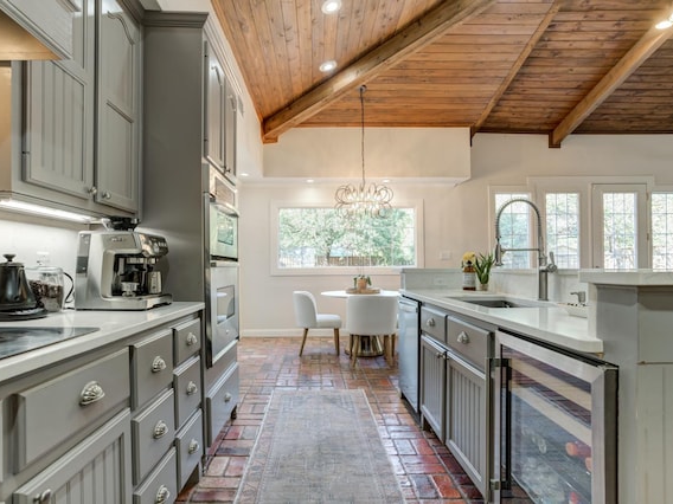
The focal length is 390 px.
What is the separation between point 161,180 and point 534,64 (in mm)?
4645

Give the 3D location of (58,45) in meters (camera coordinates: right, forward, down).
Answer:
(-0.74, 1.03, -0.55)

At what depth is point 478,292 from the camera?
8.85ft

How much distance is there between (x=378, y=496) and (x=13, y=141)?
2018 millimetres

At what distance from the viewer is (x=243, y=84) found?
401 centimetres

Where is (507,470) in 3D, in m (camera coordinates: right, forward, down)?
(0.65, 1.51, 0.83)

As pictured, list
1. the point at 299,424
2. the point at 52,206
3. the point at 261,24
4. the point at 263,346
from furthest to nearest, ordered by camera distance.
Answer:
the point at 263,346 → the point at 261,24 → the point at 299,424 → the point at 52,206

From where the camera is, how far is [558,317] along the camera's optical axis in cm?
142

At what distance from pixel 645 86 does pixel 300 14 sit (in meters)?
4.72

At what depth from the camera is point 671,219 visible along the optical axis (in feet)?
20.2

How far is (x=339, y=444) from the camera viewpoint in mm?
2364

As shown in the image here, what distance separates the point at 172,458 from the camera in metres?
1.61

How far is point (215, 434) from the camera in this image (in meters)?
2.13

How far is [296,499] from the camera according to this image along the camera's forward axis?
5.93 ft

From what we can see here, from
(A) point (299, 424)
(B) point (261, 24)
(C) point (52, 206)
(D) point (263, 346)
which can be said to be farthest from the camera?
(D) point (263, 346)

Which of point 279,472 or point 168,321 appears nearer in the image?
point 168,321

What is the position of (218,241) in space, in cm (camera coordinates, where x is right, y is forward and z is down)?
(-69, 228, -6)

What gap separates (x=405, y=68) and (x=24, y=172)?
424 cm

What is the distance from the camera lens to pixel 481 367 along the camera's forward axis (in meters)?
1.66

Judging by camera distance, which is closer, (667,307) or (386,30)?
(667,307)

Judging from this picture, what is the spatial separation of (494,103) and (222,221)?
4.42 m

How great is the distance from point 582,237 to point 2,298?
6.78m

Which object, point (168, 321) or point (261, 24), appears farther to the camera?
point (261, 24)
